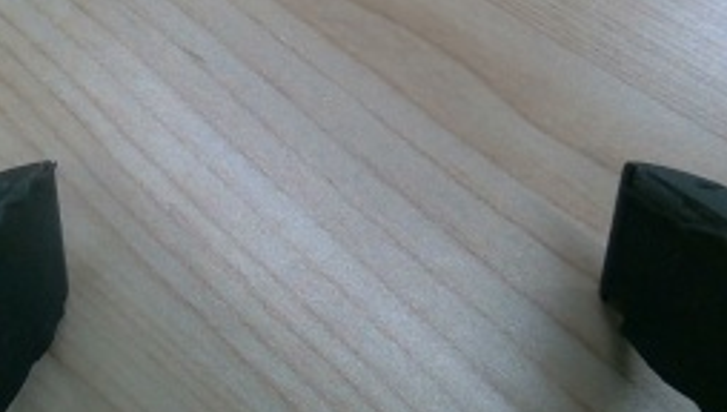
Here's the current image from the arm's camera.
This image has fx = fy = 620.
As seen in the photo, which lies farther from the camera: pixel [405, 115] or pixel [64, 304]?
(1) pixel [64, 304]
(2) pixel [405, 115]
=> (2)
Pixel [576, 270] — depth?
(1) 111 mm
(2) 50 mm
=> (1)
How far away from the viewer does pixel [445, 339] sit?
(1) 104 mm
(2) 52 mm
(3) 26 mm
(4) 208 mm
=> (1)
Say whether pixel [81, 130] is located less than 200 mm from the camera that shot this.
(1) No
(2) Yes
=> (2)
